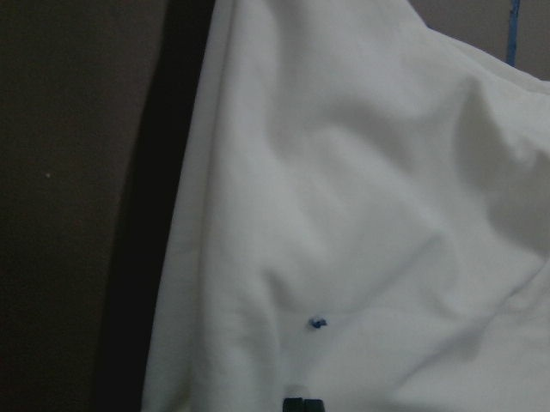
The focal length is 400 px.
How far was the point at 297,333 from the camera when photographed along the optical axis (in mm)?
163

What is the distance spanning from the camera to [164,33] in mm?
145

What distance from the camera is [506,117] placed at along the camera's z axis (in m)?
0.233

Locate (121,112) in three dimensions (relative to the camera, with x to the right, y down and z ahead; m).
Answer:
(-0.052, -0.033, 0.136)

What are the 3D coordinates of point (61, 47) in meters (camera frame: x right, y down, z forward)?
(-0.068, -0.052, 0.127)

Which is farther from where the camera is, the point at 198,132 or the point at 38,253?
the point at 198,132

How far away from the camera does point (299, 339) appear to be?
163mm

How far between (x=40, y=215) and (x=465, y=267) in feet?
0.663

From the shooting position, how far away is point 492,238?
23.3cm

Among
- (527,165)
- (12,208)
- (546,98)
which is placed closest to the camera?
(12,208)

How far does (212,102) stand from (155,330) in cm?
8.5

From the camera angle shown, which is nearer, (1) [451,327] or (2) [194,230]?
(2) [194,230]

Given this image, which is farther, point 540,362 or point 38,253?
point 540,362

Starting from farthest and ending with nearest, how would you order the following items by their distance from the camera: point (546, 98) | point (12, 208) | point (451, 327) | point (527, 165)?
point (546, 98), point (527, 165), point (451, 327), point (12, 208)

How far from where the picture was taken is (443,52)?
214 mm

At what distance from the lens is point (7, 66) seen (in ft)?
0.392

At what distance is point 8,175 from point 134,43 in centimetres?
6.0

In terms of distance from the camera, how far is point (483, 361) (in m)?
0.223

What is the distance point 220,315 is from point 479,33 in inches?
9.16

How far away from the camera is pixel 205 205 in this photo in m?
0.146

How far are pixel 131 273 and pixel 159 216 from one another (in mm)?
22

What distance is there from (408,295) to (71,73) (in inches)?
6.68

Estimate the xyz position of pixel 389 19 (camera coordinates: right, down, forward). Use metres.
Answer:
(0.056, -0.093, 0.197)
